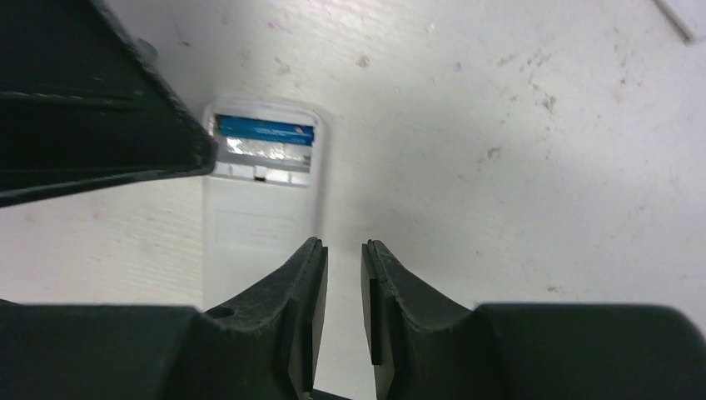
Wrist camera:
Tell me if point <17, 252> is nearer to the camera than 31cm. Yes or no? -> yes
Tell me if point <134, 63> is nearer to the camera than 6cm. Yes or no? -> no
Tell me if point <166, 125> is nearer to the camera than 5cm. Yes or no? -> no
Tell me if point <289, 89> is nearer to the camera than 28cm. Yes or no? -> yes
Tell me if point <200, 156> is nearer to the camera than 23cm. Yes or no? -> yes
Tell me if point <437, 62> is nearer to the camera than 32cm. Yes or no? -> yes
